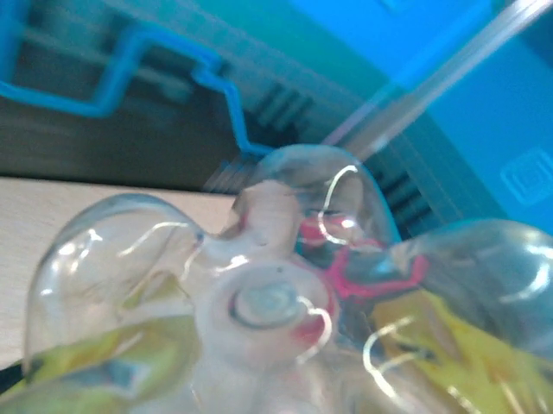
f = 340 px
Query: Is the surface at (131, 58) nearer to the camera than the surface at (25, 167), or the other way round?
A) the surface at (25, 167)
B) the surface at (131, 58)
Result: B
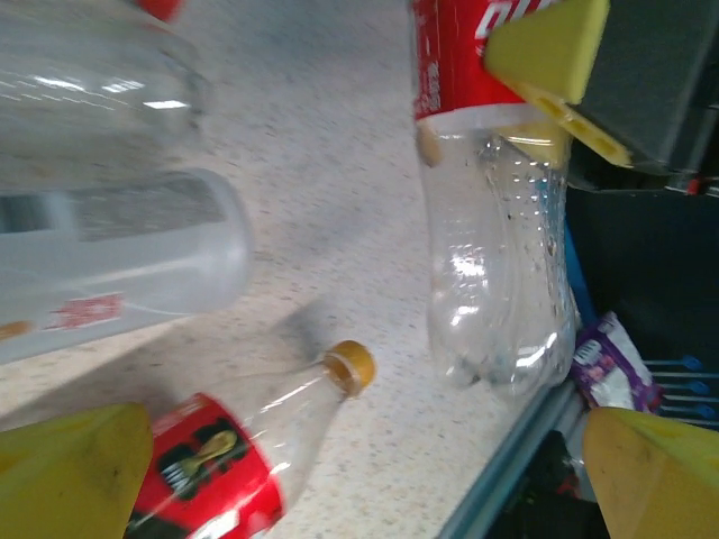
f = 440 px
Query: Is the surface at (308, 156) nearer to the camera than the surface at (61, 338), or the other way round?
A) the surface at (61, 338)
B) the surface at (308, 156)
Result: A
